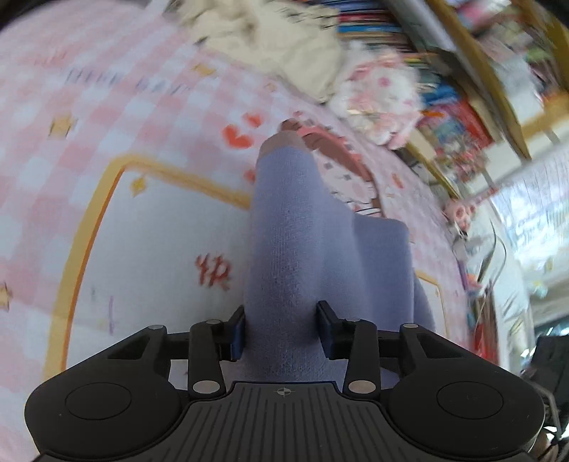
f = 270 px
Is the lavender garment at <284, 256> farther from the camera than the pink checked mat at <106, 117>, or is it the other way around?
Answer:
I think the pink checked mat.
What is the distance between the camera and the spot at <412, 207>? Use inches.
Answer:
I'd say 19.0 inches.
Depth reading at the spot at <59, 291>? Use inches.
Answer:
I'd estimate 4.5 inches.
